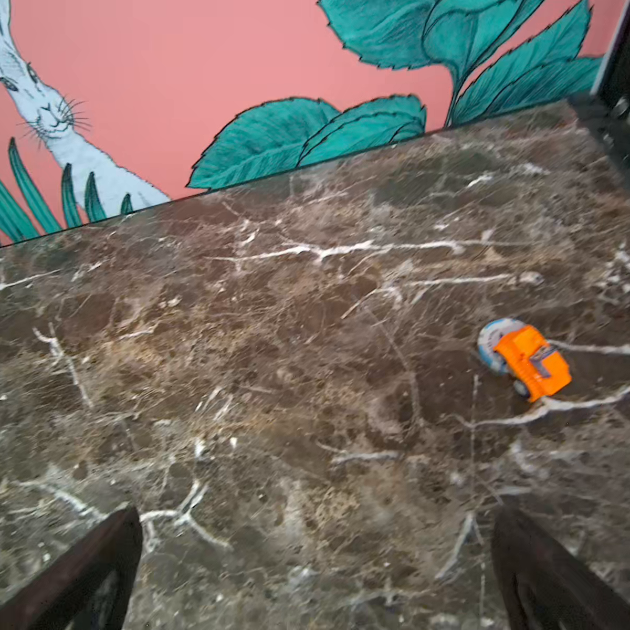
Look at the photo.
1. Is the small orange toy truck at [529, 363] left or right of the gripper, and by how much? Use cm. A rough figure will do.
right: 14
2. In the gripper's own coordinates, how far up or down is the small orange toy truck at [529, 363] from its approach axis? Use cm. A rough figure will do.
down: 4
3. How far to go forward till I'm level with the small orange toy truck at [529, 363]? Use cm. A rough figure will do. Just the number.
14
